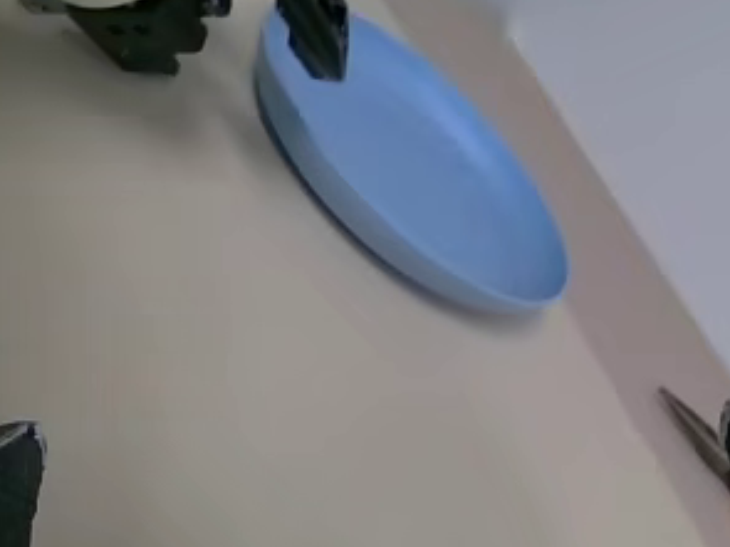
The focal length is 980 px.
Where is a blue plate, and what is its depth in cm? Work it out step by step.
Location: (389, 147)
Edge pixels: (267, 25), (545, 303)
Apparent size = sqrt((545 - 267)^2 + (303 - 25)^2) = 393 px
Physical size ≈ 18.2 cm
Depth = focal length * physical size / apparent size = 980 * 18.2 / 393 = 45.4 cm
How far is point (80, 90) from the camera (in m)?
0.351
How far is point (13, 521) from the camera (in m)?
0.093
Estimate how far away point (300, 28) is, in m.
0.370
